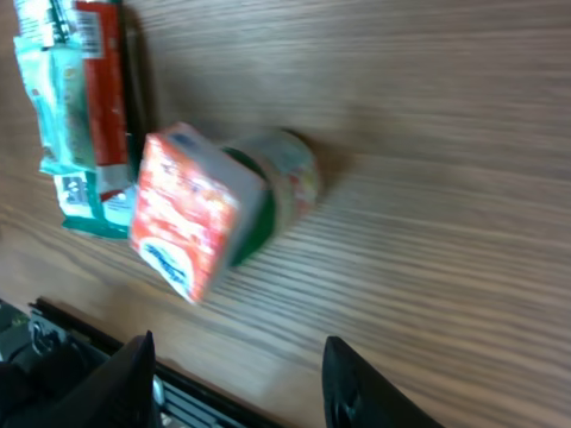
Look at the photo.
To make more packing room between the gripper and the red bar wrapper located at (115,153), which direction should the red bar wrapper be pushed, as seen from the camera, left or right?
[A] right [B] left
[B]

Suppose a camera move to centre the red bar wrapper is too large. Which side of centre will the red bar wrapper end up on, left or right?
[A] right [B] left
[A]

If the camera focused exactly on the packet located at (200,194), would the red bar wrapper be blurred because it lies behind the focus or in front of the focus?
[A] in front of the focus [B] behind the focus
[B]

